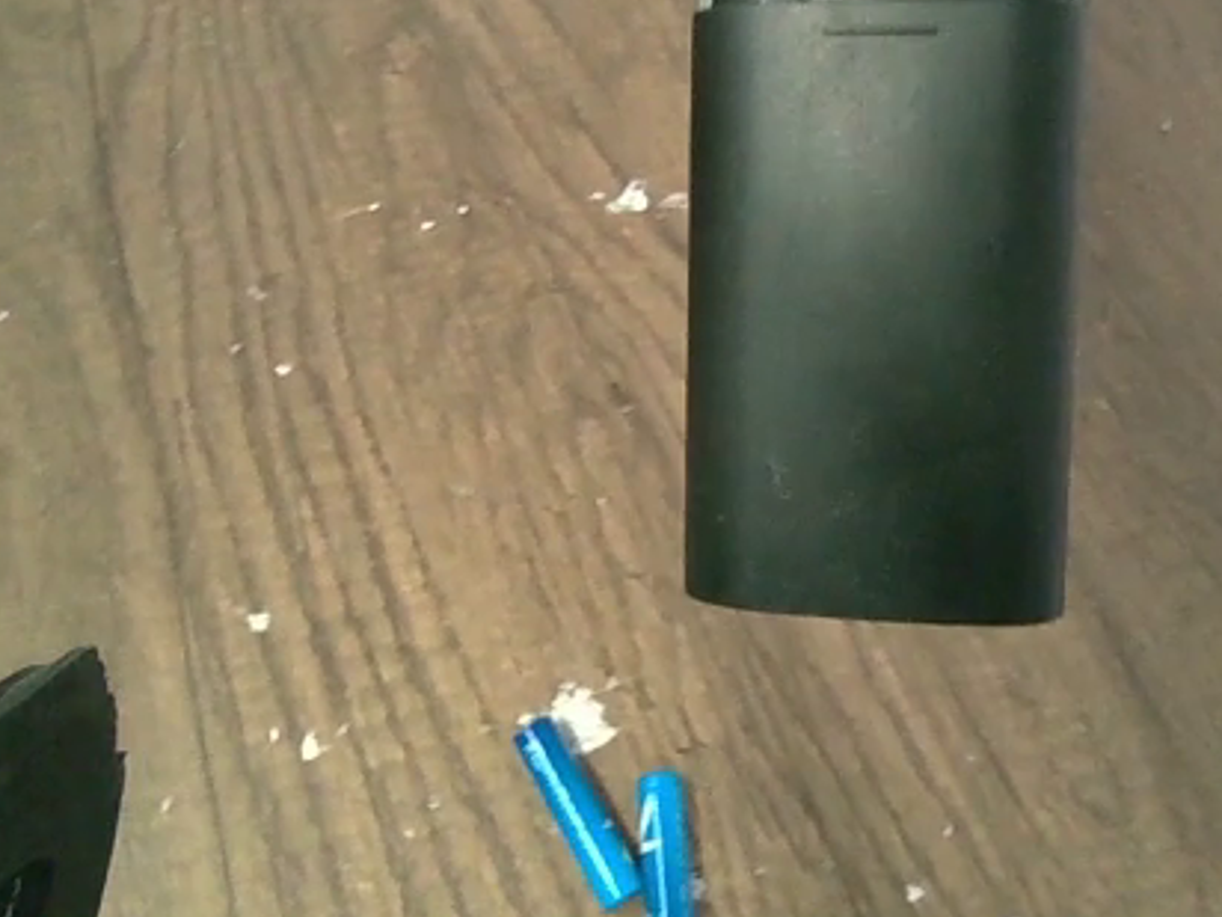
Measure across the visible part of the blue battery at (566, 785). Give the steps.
Physical size ≈ 4.4 cm
Endpoints: (532, 721), (628, 901)
Apparent size = √((628 − 532)² + (901 − 721)²) = 204 px
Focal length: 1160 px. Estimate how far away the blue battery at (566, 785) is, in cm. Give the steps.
Depth = focal length × physical size / apparent size = 1160 × 4.4 / 204 = 25.0 cm
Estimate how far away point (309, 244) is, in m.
0.331
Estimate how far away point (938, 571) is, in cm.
11.6
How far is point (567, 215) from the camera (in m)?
0.356
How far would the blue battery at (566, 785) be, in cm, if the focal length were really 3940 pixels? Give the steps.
Depth = focal length × physical size / apparent size = 3940 × 4.4 / 204 = 85.0 cm
